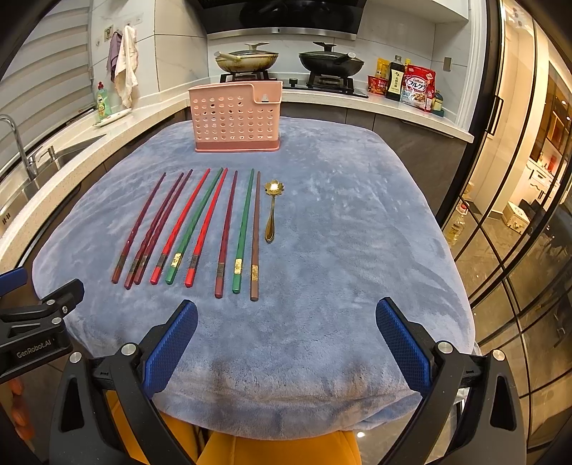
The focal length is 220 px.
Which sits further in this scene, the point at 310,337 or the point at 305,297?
the point at 305,297

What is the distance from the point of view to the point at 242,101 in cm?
35.4

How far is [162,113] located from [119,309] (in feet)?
2.420

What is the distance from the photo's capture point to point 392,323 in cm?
9.1

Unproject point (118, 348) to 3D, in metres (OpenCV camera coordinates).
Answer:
(-0.171, 0.109, 0.155)

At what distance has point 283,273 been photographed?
0.234 meters

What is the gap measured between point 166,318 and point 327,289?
0.166 meters

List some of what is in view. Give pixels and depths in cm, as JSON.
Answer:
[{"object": "small gold spoon", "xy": [271, 211], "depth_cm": 30.1}, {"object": "blue cloth", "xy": [340, 233], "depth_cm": 27.9}, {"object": "pink perforated utensil holder", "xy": [237, 119], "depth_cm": 38.3}]

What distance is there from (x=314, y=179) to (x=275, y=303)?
0.232 meters

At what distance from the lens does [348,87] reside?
2.823ft

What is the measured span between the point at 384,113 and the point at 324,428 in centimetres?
96.5

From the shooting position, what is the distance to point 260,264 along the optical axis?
240mm

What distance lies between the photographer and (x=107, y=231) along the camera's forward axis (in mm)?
258

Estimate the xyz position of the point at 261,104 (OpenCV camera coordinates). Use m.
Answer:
(-0.049, -0.259, 0.363)

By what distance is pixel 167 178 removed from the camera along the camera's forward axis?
355 mm

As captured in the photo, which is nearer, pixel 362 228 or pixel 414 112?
pixel 362 228

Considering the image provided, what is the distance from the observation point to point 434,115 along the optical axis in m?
0.818

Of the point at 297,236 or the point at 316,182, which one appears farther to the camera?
the point at 316,182
